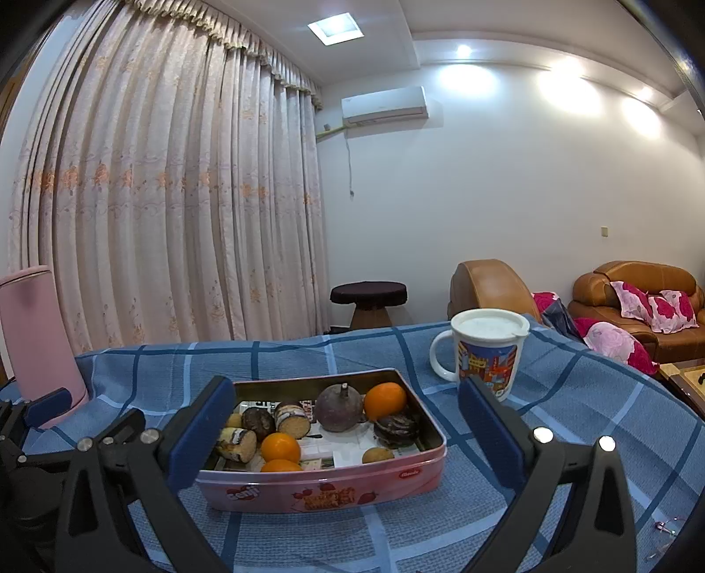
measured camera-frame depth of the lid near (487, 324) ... 29.5 centimeters
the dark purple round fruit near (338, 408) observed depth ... 25.1 centimeters
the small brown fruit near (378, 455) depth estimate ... 19.8 centimeters
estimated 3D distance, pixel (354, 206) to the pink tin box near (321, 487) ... 258.9 centimeters
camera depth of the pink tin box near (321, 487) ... 15.8 centimeters
